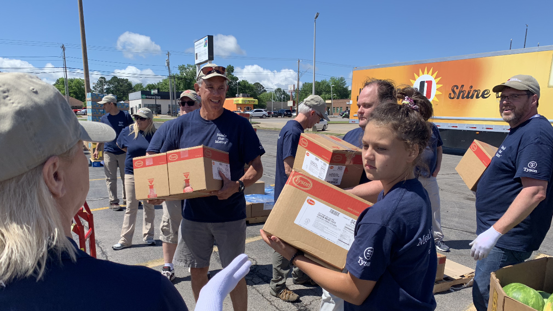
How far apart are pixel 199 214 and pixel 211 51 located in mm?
15146

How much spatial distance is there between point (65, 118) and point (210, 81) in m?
2.03

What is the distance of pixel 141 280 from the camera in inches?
31.3

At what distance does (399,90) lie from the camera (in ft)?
9.09

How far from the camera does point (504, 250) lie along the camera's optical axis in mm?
2303

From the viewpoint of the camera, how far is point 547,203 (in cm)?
227

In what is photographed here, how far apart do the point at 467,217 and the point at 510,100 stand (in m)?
4.41

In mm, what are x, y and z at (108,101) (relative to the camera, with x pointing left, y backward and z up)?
(3495, -6625, 1116)

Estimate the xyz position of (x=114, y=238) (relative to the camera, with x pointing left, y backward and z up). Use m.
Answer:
(2.45, -4.82, -1.26)

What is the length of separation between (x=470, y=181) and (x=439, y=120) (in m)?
12.0

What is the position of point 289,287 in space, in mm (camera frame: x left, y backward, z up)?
(-141, -3566, -1479)

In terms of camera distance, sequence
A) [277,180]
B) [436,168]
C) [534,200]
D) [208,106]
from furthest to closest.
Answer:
1. [436,168]
2. [277,180]
3. [208,106]
4. [534,200]

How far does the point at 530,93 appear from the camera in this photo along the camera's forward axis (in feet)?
7.66

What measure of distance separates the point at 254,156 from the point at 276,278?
1351 mm

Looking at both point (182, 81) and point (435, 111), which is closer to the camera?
point (435, 111)

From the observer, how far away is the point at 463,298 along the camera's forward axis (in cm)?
333

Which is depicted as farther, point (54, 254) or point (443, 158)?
point (443, 158)

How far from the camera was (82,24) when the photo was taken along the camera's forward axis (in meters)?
14.2

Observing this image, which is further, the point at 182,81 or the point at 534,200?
the point at 182,81

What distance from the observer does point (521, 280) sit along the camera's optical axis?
222 cm

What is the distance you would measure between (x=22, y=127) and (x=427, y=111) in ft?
8.65

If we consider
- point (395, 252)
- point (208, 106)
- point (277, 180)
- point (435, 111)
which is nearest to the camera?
point (395, 252)

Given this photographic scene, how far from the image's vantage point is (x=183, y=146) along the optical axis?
2822 millimetres
